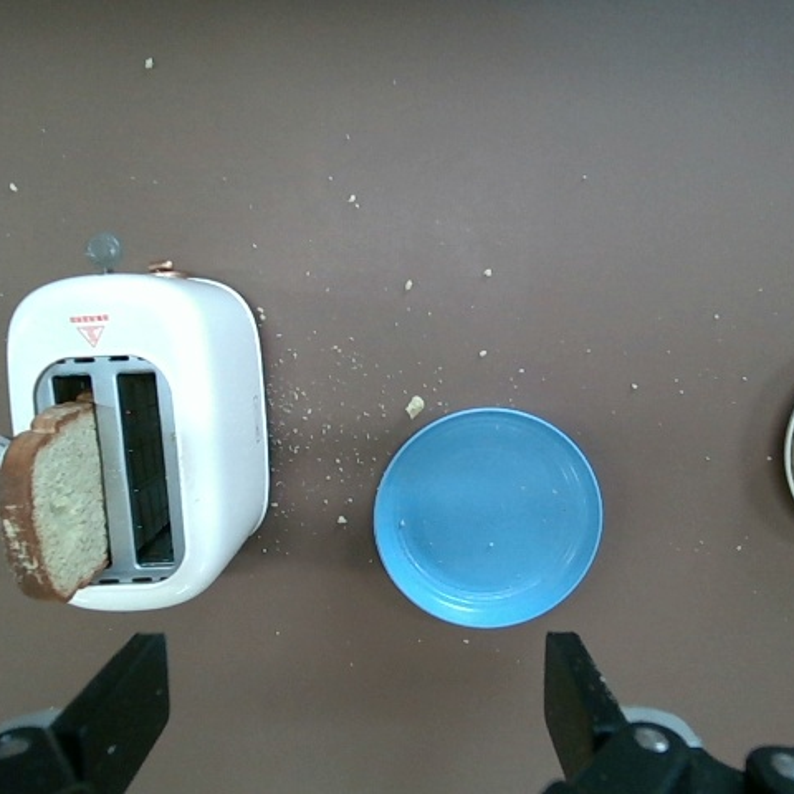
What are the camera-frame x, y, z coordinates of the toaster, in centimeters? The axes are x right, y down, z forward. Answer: -17.6, 2.5, 43.1
